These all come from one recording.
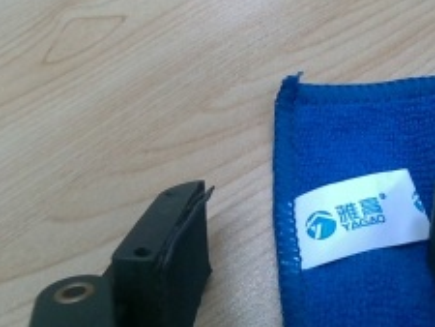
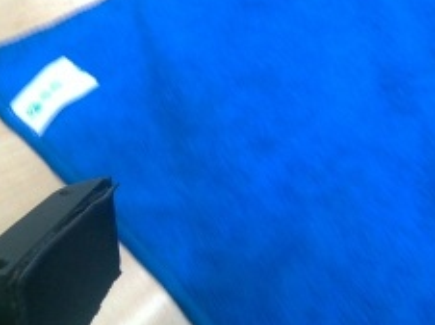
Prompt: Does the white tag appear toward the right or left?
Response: left

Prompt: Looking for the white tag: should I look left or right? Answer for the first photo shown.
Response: right

